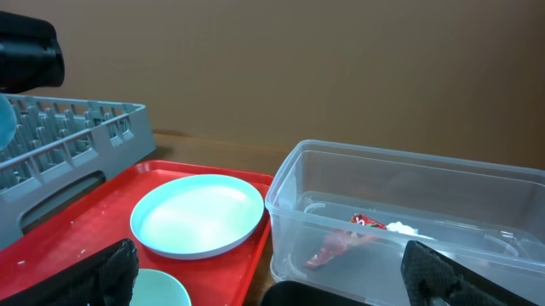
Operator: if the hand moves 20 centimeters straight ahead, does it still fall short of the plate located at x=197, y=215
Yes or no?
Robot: yes
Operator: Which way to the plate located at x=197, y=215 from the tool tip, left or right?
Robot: left
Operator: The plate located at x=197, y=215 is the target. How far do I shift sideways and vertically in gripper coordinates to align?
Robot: left 10.7 centimeters, down 18.0 centimeters
